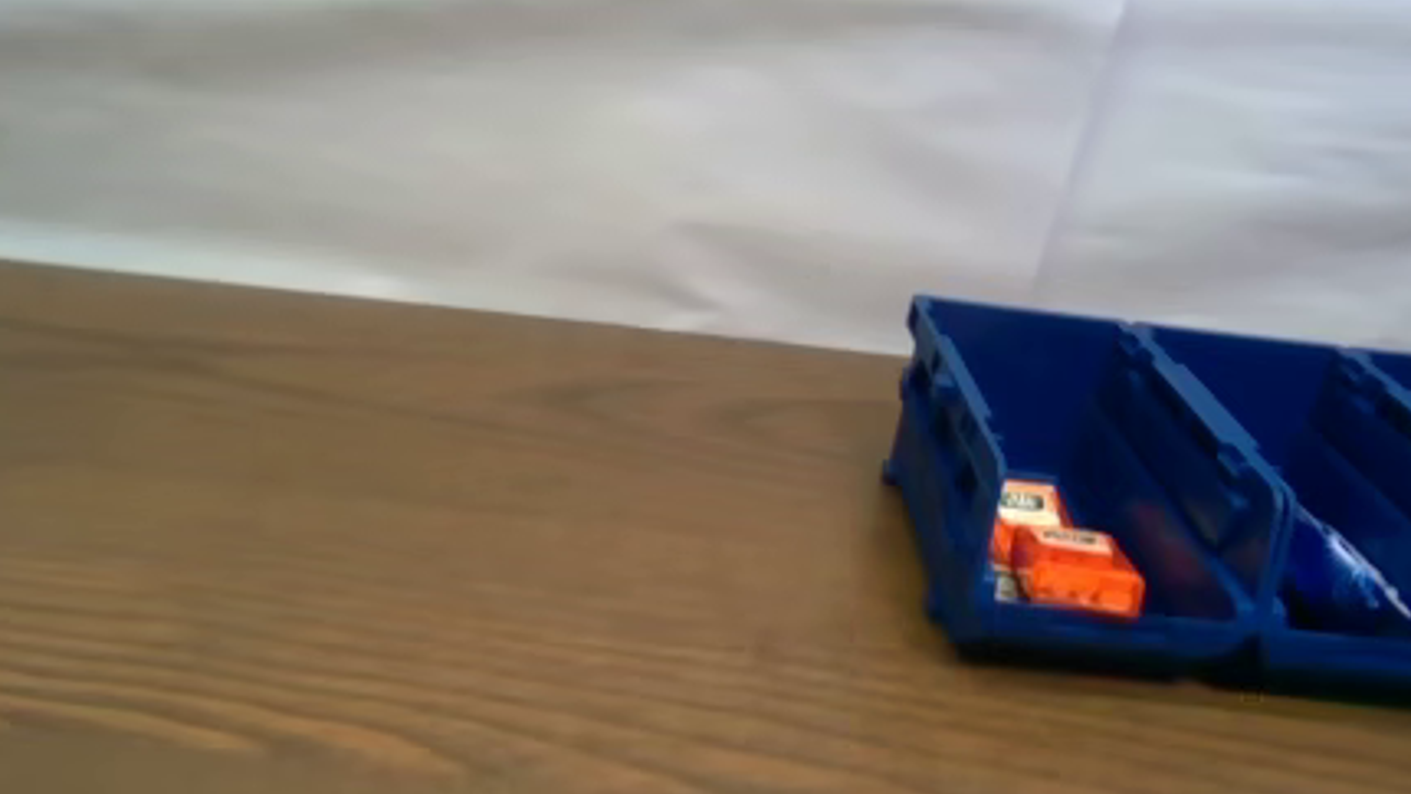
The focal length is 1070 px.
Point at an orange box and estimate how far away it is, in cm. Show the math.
Location: (1074, 569)
Endpoints: (1014, 557), (1143, 581)
Size in the image = sqrt((1143 - 1014)^2 + (581 - 557)^2) = 131 px
Actual size ≈ 4.6 cm
Depth = focal length * actual size / size in the image = 1070 * 4.6 / 131 = 37.6 cm
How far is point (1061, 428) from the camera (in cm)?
49.2
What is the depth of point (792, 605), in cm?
40.7
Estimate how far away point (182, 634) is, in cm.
35.9
